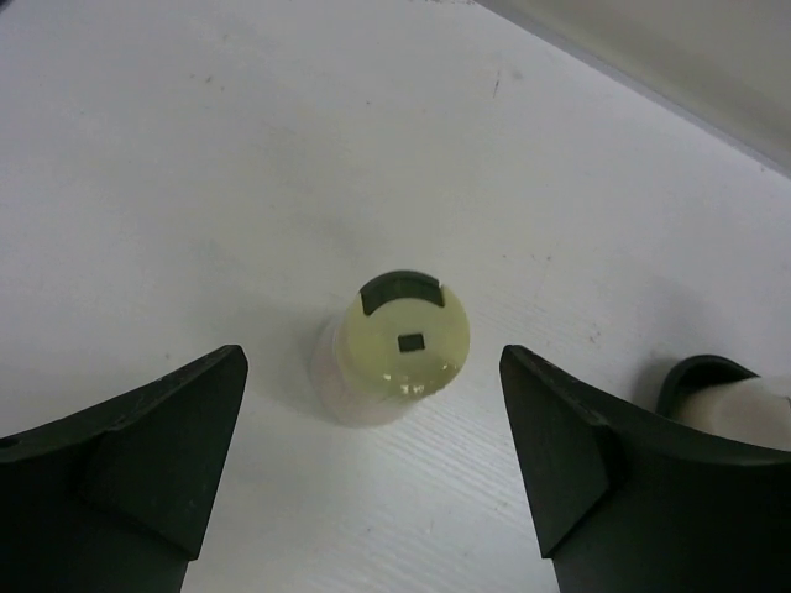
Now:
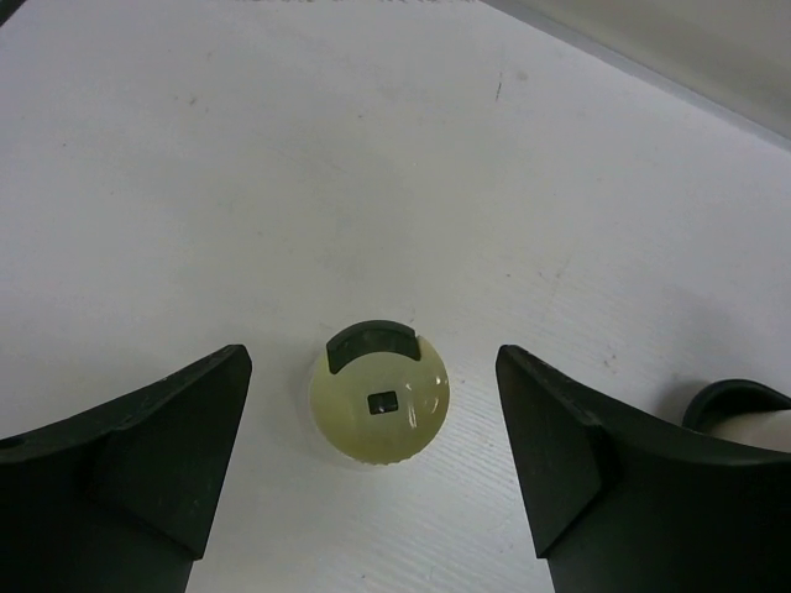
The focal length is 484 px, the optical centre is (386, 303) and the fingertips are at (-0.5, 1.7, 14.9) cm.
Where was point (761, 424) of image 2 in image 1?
[728, 390]
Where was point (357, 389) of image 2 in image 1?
[389, 330]
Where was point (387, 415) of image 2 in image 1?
[415, 354]
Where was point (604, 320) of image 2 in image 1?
[591, 300]
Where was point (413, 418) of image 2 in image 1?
[438, 356]
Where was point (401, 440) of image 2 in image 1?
[426, 377]
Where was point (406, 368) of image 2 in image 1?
[431, 314]
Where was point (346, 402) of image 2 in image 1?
[379, 341]
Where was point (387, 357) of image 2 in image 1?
[415, 302]
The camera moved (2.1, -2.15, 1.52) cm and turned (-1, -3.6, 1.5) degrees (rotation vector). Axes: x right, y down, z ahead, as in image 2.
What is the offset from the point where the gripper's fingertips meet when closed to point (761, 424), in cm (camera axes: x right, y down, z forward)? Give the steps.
In image 1: (728, 390)
Lens distortion: small
Without the rotation = (728, 390) rotated by (1, 3.6, -1.5) degrees = (777, 376)
Disparity in y = 376 - 424 = -48 px
Pixels from centre = 376 - 303 = 73 px
Depth = (focal length * move down - pixels from centre * move ahead) / disparity = (484 * (-2.15) - 73 * 1.52) / (-48) = (-1040.6 - 110.96) / (-48) = -1151.56 / (-48) = 24.0 cm
Right of the camera: about 18.9 cm
Down from the camera: about 6.1 cm
From the fingertips = (right, down, depth) - fingertips = (18.9, 6.1, 24.0) - (-0.5, 1.7, 14.9) = (19.4, 4.4, 9.1) cm
Between the fingers? no
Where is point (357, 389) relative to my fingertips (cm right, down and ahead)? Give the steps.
In image 1: (389, 330)
Lens distortion: small
Without the rotation = (389, 330) rotated by (1, 3.6, -1.5) degrees = (420, 321)
Disparity in y = 321 - 389 = -68 px
Pixels from centre = 321 - 303 = 18 px
Depth = (focal length * move down - pixels from centre * move ahead) / disparity = (484 * (-2.15) - 18 * 1.52) / (-68) = (-1040.6 - 27.36) / (-68) = -1067.96 / (-68) = 15.7 cm
Right of the camera = (x - centre x) * depth / focal length = (357 - 386) * 15.7 / 484 = -0.9 cm
Down from the camera = (y - centre y) * depth / focal length = (389 - 303) * 15.7 / 484 = 2.8 cm
From the fingertips = (right, down, depth) - fingertips = (-0.9, 2.8, 15.7) - (-0.5, 1.7, 14.9) = (-0.4, 1.1, 0.8) cm
Between the fingers? maybe
